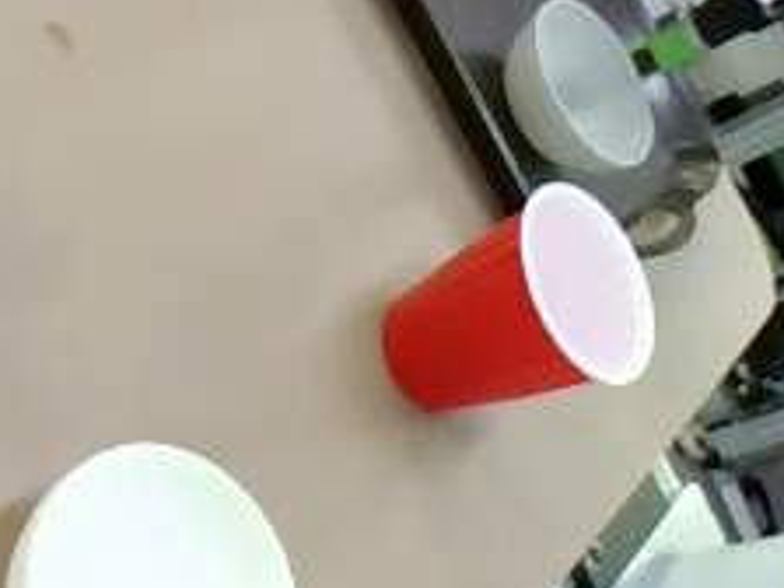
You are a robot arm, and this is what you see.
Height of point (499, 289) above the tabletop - 87 mm
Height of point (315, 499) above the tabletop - 0 mm
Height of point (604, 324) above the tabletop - 103 mm
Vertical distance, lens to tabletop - 397 mm
